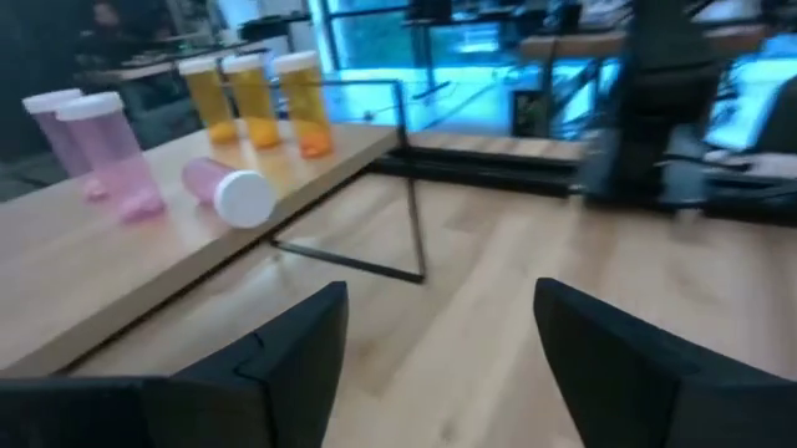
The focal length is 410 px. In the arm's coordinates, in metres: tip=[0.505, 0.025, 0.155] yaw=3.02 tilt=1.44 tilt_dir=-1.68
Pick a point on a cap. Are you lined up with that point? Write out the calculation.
Cap: pixel (42, 103)
Spot straight below the gripper: below the picture
Error right in the picture ~ -0.203 m
Error up in the picture ~ 0.136 m
Picture right, in the arm's axes = (cos(yaw), sin(yaw)) = (cos(3.02), sin(3.02)) = (-0.993, 0.121)
Picture up, in the arm's axes = (-sin(yaw), cos(yaw)) = (-0.121, -0.993)
Move = error right * picture right + error up * picture up = -0.203 * (-0.993, 0.121) + 0.136 * (-0.121, -0.993) = (0.185, -0.160) m
New position = tip + move = (0.505, 0.025) + (0.185, -0.160) = (0.690, -0.135) m
Distance to move = sqrt(0.185**2 + (-0.160)**2) = 0.245 m
Lined up (within 0.02 m)? 0.245 >= 0.02, so no
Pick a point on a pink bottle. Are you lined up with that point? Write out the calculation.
Pink bottle: pixel (92, 116)
Spot straight below the gripper: below the picture
Error right in the picture ~ -0.153 m
Error up in the picture ~ 0.102 m
Picture right, in the arm's axes = (cos(yaw), sin(yaw)) = (cos(3.02), sin(3.02)) = (-0.993, 0.121)
Picture up, in the arm's axes = (-sin(yaw), cos(yaw)) = (-0.121, -0.993)
Move = error right * picture right + error up * picture up = -0.153 * (-0.993, 0.121) + 0.102 * (-0.121, -0.993) = (0.140, -0.120) m
New position = tip + move = (0.505, 0.025) + (0.140, -0.120) = (0.645, -0.095) m
Distance to move = sqrt(0.140**2 + (-0.120)**2) = 0.184 m
Lined up (within 0.02 m)? 0.184 >= 0.02, so no
